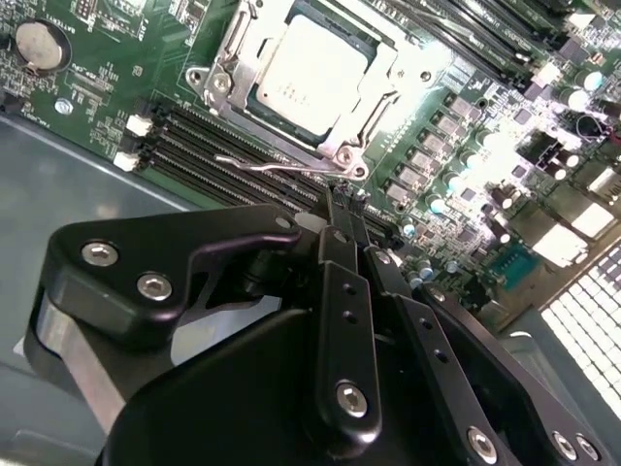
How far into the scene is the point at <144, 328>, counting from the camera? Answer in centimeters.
It's about 6.6cm away.
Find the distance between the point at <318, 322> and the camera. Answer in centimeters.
It's roughly 8.0cm from the lens.
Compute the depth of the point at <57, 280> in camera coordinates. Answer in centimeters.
I'd say 6.7cm.
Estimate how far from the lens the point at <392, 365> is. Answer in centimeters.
I'd estimate 8.6cm.
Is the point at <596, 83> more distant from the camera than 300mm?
No.
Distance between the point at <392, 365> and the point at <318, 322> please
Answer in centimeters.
They're about 2.1cm apart.
